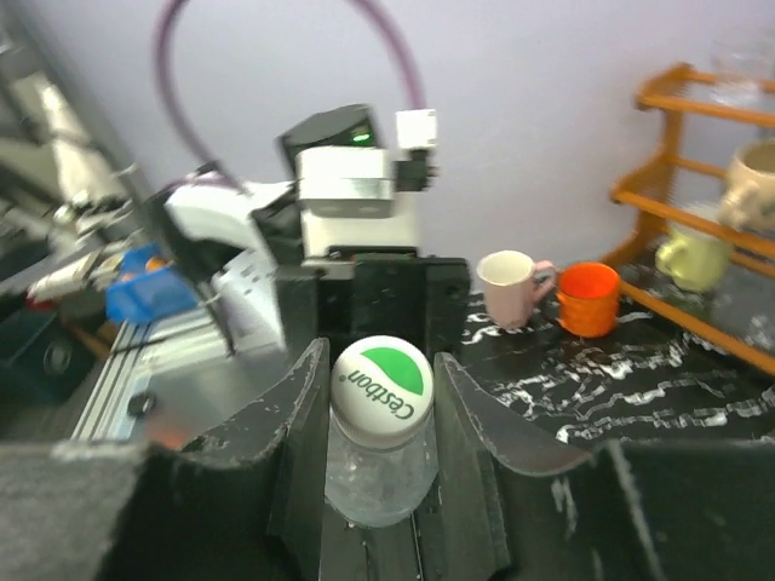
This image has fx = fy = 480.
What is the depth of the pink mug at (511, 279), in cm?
75.1
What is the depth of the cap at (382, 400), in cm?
13.2
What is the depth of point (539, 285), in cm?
76.0
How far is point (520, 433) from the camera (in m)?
0.08
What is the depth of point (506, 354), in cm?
74.9
